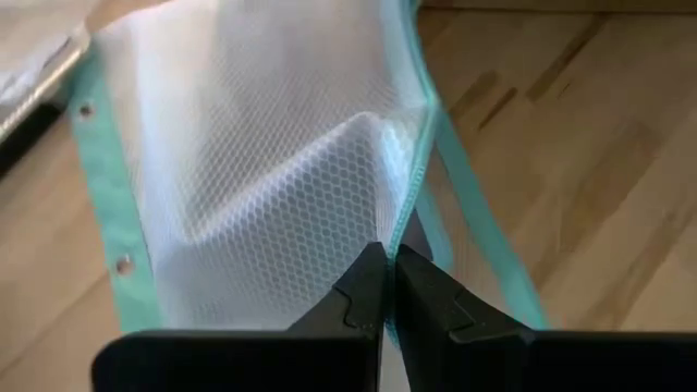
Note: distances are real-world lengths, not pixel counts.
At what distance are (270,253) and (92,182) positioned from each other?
0.158 m

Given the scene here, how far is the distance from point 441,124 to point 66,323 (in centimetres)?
27.2

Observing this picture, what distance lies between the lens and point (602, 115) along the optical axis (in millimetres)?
259

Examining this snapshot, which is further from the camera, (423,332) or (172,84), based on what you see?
(172,84)

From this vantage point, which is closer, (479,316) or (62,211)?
(479,316)

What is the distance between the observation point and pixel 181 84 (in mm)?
221

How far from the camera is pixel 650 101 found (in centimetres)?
26.3

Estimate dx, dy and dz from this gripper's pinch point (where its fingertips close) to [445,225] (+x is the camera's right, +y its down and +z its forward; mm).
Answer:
(54, -1, 128)

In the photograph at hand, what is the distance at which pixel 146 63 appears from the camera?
9.24 inches

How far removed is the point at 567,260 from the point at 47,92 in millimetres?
369

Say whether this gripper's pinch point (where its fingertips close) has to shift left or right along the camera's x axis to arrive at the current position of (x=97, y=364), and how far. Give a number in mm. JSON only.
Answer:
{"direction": "left", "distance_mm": 36}

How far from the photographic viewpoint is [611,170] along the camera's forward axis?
251mm

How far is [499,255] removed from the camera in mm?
235

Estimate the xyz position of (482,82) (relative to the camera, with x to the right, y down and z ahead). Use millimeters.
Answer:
(97, -87, 260)

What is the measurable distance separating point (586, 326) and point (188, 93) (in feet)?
0.969

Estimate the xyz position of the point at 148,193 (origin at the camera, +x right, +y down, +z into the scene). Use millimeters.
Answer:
(-123, -4, 213)

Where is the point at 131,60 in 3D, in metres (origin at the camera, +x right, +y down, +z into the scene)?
(-0.151, -0.095, 0.239)

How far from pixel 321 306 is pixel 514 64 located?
265 millimetres

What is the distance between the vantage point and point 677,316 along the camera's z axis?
0.234 m

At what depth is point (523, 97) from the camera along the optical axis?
0.259 metres

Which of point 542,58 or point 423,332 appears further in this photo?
point 542,58

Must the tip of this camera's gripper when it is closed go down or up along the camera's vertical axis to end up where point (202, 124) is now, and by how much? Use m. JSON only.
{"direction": "up", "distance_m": 0.063}

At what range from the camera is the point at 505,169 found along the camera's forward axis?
9.72 inches

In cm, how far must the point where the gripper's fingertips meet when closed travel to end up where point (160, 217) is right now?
14.9

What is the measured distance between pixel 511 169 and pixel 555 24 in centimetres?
12.7
